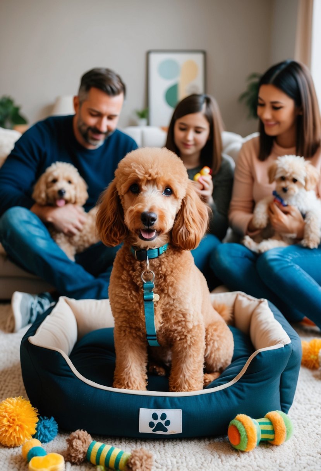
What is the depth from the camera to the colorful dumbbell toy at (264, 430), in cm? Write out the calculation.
Edge pixels: (227, 434), (293, 428)
Actual span across the line of sight ≈ 19.4 cm
Span in pixels = √((293 − 227)² + (434 − 428)²) = 66 px
Focal length ≈ 400 px
Distance = focal length × actual span / span in pixels = 400 × 19.4 / 66 = 117.6 cm
